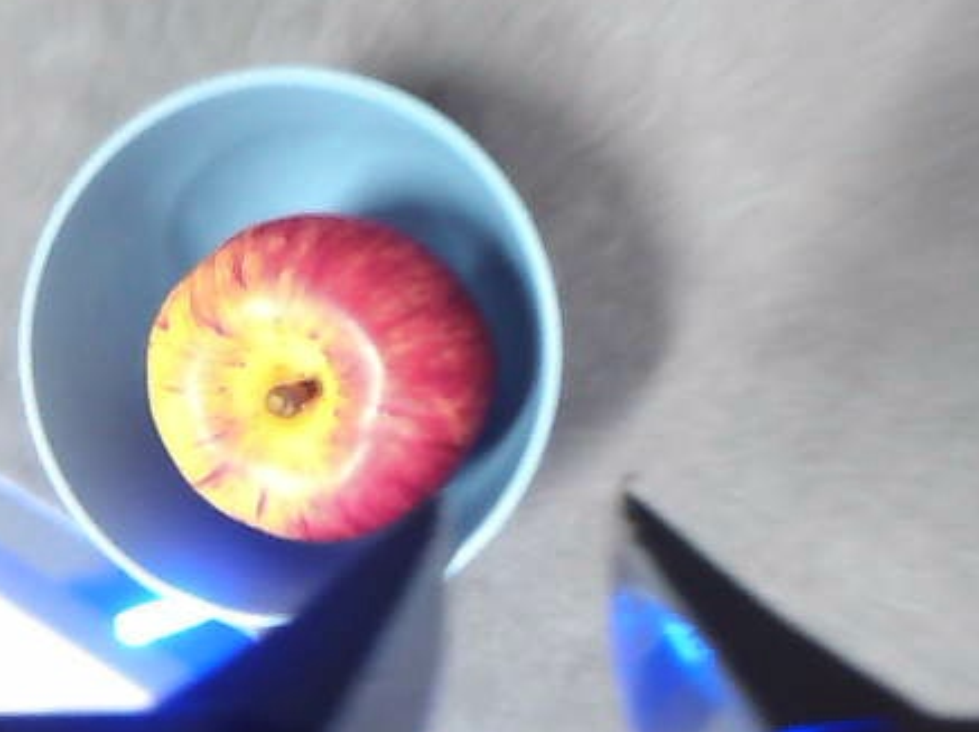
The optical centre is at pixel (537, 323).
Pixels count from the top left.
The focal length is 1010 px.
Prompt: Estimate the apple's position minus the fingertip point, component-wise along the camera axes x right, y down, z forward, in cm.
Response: [-4.5, -1.9, 7.9]

